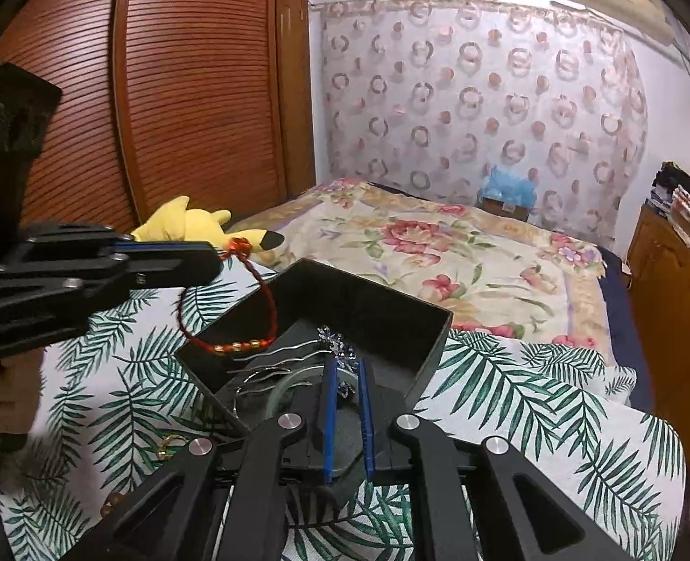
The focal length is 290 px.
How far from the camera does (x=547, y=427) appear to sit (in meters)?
0.15

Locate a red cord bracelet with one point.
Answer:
(236,325)

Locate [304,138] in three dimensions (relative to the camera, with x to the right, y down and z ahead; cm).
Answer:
(-31.9, -113.1, 206.9)

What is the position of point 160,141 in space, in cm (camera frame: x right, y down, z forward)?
(-61.3, -47.4, 73.4)

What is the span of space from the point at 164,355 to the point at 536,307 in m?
0.82

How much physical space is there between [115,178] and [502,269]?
4.216 feet

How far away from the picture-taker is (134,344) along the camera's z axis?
0.23 m

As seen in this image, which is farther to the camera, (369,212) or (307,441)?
(369,212)

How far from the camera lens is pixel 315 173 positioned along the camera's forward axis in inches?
92.68

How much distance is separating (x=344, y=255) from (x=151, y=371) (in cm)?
73.2

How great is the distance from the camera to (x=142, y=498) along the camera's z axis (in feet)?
0.13

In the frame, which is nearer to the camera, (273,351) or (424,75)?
(273,351)

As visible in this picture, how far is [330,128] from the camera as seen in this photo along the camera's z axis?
2.06 metres

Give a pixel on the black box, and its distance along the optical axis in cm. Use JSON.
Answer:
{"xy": [395, 316], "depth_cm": 19.6}

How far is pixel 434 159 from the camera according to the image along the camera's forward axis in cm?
178.7

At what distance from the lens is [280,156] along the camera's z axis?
1.25m

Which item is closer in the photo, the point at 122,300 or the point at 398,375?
the point at 122,300

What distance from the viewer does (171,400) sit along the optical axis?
185 mm

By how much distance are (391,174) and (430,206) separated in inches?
35.16
